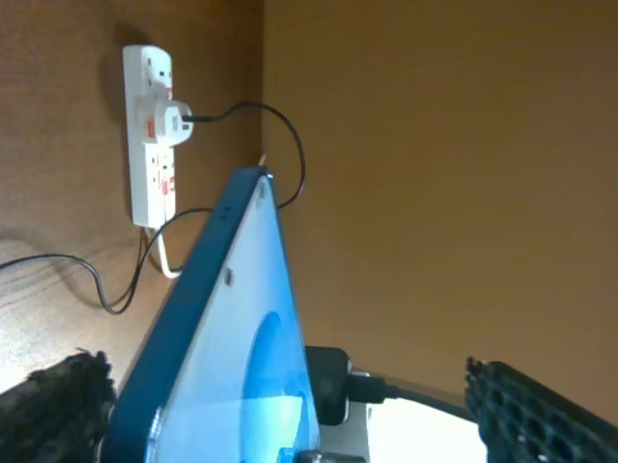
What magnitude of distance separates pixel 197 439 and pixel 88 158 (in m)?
0.420

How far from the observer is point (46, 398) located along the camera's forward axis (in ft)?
0.246

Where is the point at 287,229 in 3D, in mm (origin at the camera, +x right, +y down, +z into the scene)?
(-47, -4, 904)

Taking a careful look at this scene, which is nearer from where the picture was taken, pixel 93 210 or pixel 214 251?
pixel 214 251

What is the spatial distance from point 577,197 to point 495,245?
152 mm

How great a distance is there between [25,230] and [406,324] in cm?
70.7

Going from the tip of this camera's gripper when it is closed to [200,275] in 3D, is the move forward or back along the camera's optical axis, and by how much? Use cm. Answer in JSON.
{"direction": "back", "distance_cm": 2.0}

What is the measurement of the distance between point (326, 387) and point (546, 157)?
2.117 ft

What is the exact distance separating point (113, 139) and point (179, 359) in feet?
1.478

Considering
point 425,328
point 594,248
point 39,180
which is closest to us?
point 39,180

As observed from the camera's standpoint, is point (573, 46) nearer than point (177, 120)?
No

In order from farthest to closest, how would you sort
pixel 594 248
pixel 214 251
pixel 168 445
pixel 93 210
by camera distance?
pixel 594 248
pixel 93 210
pixel 214 251
pixel 168 445

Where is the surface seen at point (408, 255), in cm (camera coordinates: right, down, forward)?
(19.5, 4.7, 82.7)

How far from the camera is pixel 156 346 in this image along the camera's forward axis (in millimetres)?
64

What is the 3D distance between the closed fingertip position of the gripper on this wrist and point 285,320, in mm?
34

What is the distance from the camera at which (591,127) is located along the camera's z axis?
0.680 m

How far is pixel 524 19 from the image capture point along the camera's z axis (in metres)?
0.676

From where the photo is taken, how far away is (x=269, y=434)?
0.118 metres

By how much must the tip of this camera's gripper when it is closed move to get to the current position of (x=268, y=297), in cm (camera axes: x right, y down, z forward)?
(-0.7, -1.7, 1.4)

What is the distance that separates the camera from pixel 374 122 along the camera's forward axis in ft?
2.578

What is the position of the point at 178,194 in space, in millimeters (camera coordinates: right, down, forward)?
(-186, -52, 588)

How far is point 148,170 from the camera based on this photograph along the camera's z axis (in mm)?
478

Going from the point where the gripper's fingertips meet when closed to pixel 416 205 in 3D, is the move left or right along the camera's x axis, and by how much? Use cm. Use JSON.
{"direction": "right", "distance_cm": 20.6}

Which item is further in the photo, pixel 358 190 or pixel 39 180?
pixel 358 190

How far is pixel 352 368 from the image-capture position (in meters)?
0.255

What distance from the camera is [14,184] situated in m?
0.343

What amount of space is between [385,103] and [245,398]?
747 millimetres
